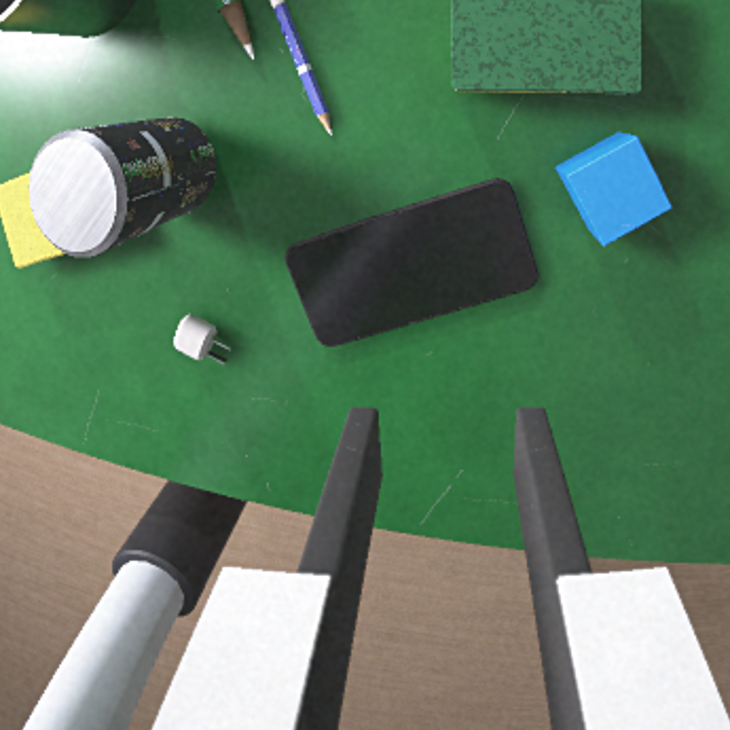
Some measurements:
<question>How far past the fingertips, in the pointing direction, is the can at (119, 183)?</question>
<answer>0.138 meters</answer>
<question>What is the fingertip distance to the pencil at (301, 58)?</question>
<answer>0.287 meters</answer>
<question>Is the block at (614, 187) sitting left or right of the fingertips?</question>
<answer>Right</answer>
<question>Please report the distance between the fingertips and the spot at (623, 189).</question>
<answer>0.230 meters</answer>
